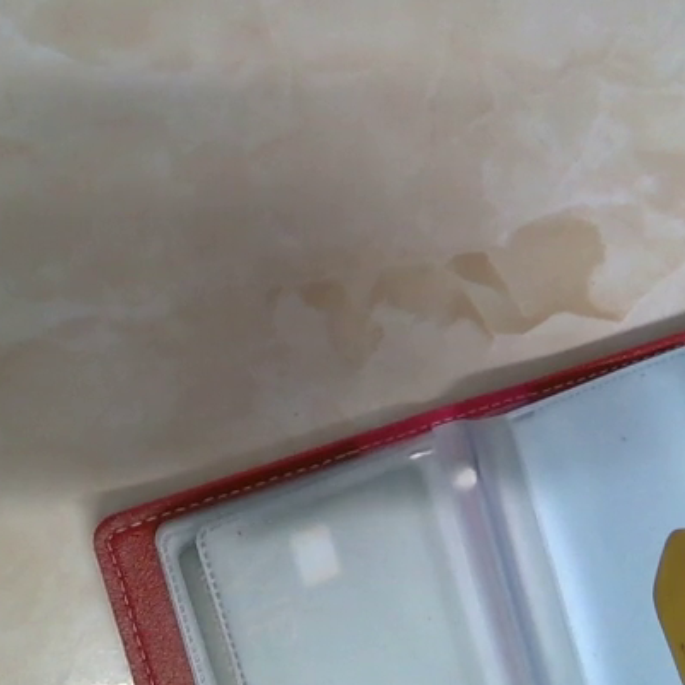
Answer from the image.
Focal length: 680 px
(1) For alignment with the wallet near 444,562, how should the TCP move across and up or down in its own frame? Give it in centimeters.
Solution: right: 2.8 centimeters, down: 4.6 centimeters
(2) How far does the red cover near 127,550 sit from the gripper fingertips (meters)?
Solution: 0.062 meters
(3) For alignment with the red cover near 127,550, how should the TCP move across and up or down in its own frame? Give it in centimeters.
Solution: left: 4.1 centimeters, down: 3.3 centimeters
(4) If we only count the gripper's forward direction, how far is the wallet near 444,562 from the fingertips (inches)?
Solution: 1.7 inches
